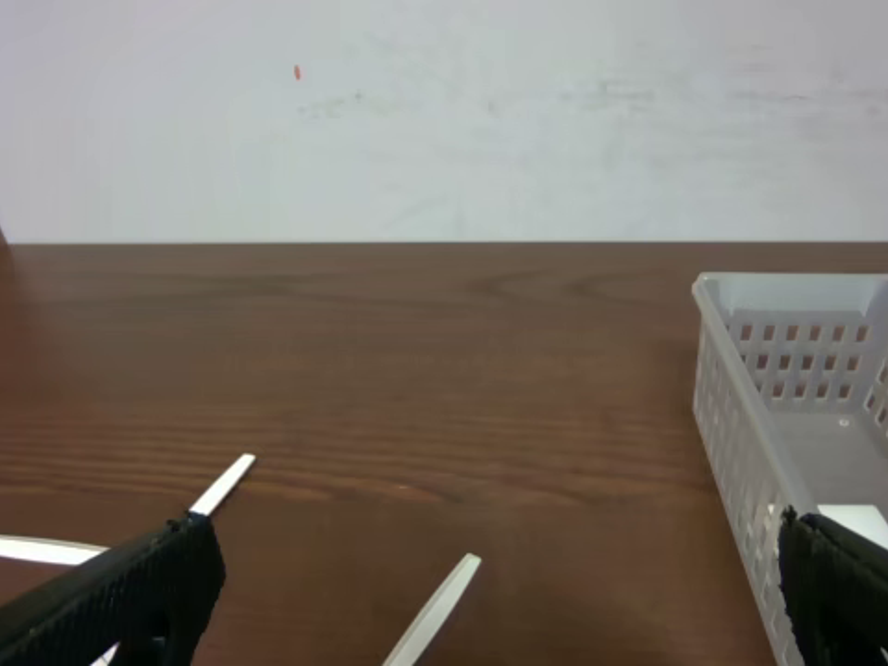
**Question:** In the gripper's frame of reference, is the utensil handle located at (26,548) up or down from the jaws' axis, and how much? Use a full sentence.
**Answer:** The TCP, moving up or down in the tool frame to center on the utensil handle located at (26,548), needs to go 15.9 centimeters down.

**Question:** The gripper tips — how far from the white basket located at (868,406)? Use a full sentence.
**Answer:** The distance separating the white basket located at (868,406) from the fingertips is 36.6 centimeters.

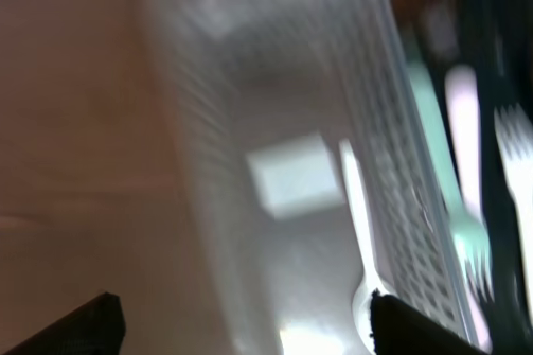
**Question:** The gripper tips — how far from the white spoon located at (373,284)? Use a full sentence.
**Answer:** The distance separating the white spoon located at (373,284) from the fingertips is 20.9 centimeters.

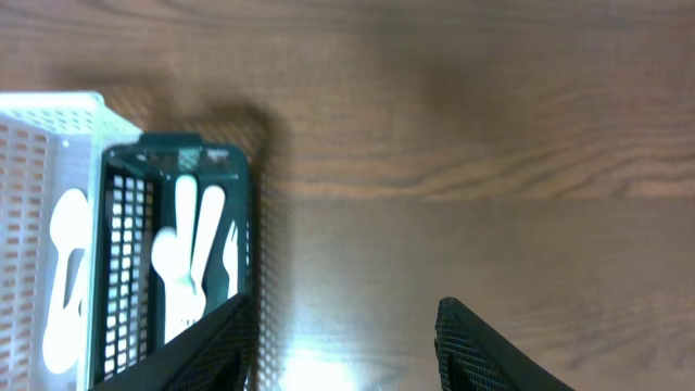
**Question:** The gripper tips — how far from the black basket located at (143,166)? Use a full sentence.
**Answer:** The distance separating the black basket located at (143,166) from the fingertips is 31.5 centimeters.

